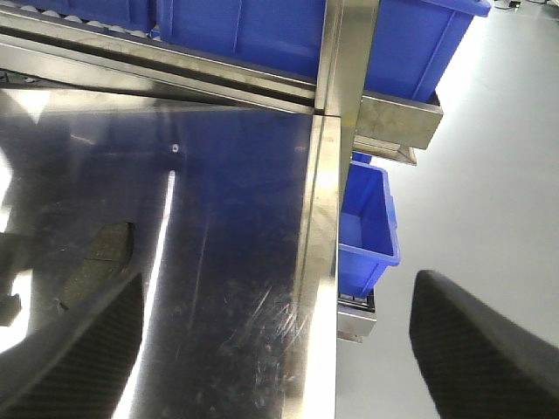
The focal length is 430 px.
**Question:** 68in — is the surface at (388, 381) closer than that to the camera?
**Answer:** Yes

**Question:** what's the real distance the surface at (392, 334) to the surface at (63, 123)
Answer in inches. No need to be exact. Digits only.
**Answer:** 40

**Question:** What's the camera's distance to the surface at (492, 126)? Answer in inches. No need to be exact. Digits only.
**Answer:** 85

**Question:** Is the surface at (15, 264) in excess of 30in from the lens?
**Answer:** No

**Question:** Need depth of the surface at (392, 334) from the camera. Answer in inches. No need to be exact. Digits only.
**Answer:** 48

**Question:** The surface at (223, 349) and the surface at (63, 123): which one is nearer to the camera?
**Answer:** surface at (223, 349)

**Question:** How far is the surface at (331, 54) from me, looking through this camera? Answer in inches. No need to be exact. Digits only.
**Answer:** 23

